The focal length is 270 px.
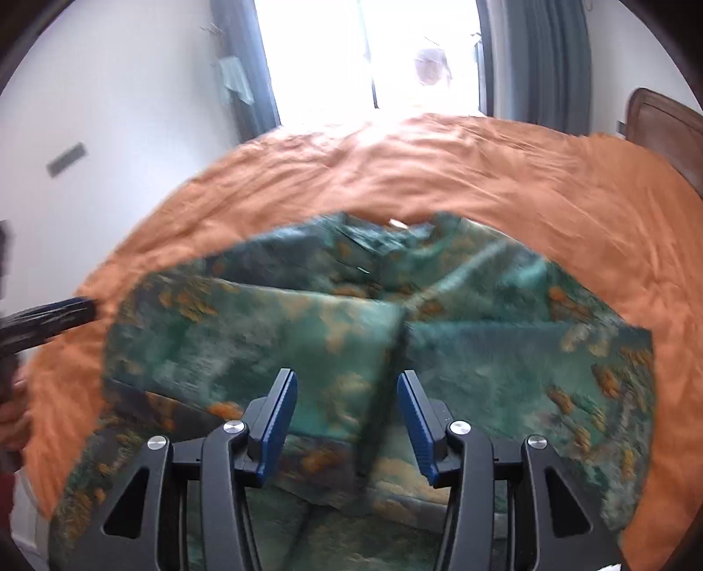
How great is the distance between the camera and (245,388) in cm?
18.2

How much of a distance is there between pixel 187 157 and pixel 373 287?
6.589ft

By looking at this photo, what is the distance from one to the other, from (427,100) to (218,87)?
1833mm

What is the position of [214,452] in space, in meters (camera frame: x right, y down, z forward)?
(-0.037, 0.043, 0.062)

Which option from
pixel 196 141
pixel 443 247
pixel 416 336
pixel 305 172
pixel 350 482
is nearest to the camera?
pixel 350 482

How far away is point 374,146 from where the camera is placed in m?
0.617

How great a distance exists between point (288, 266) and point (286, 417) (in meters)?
0.219

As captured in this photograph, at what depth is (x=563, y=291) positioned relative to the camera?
0.665ft

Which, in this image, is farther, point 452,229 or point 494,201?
point 494,201

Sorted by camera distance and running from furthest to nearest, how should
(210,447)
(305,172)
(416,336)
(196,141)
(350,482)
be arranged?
1. (196,141)
2. (305,172)
3. (416,336)
4. (350,482)
5. (210,447)

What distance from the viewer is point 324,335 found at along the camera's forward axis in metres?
0.205

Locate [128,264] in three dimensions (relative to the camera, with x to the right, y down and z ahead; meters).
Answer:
(-0.452, -0.081, 0.431)

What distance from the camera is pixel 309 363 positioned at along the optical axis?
192 millimetres

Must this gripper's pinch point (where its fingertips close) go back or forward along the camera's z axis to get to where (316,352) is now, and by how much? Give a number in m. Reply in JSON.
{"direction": "forward", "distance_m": 0.068}

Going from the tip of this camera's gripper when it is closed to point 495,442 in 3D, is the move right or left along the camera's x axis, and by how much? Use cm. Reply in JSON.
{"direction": "right", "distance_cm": 4.9}

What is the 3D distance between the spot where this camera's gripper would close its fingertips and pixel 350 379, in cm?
5.1

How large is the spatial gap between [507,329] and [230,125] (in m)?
2.523

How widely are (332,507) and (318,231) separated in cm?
28.8

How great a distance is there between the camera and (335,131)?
31.88 inches

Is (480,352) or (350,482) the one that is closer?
(350,482)

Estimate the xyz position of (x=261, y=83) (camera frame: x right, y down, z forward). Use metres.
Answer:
(-0.695, -1.852, 1.631)

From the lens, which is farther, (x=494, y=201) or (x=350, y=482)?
(x=494, y=201)

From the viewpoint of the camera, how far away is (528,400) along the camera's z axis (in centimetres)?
14.4

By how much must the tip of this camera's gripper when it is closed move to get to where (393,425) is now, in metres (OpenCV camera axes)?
(0.031, 0.044, 0.033)

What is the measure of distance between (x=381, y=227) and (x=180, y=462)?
34.0cm

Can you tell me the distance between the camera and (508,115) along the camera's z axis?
4.479ft

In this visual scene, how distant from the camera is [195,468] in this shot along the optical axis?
6.1cm
